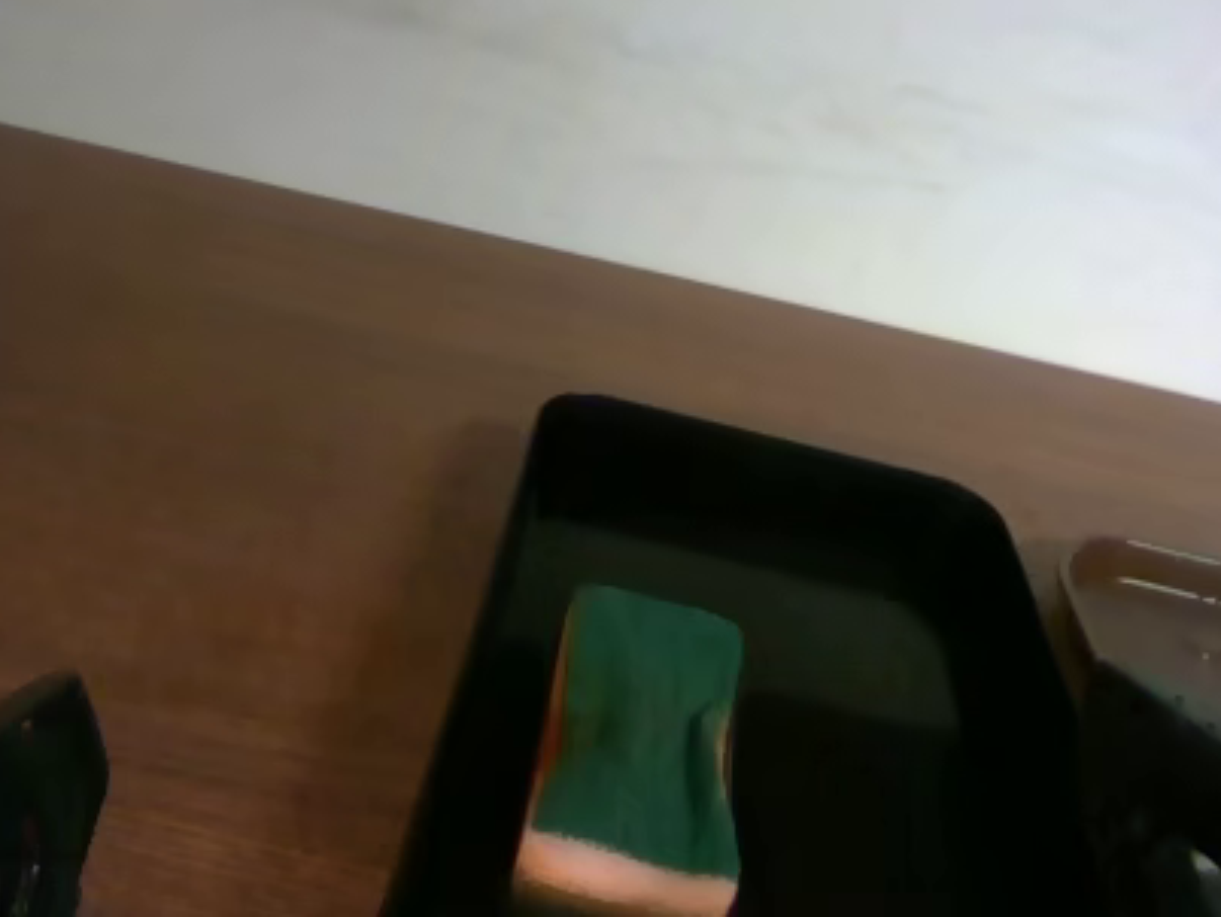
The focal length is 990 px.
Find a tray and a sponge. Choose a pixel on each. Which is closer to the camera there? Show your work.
Tray: pixel (906, 730), depth ≈ 33.5 cm
Sponge: pixel (630, 851), depth ≈ 24.2 cm
Depths: 24.2 < 33.5
Closer: sponge
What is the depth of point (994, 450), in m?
0.53
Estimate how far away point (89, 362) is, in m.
0.42
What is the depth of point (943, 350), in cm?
63.1
